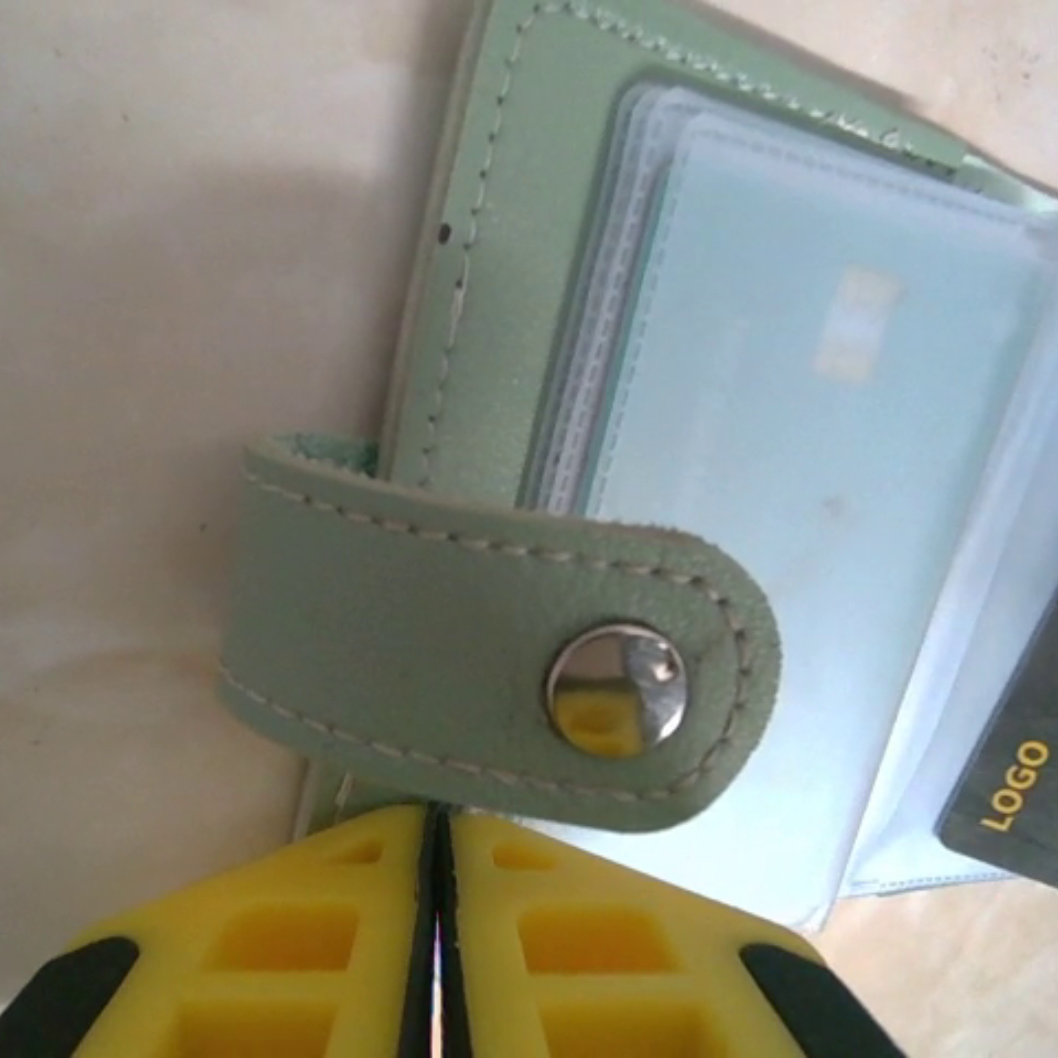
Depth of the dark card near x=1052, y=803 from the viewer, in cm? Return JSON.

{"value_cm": 13.1}

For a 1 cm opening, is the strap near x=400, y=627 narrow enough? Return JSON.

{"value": false}

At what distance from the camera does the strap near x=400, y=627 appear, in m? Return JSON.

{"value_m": 0.062}

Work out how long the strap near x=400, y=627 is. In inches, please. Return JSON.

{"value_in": 1.6}

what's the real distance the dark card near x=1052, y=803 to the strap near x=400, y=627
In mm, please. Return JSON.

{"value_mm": 124}

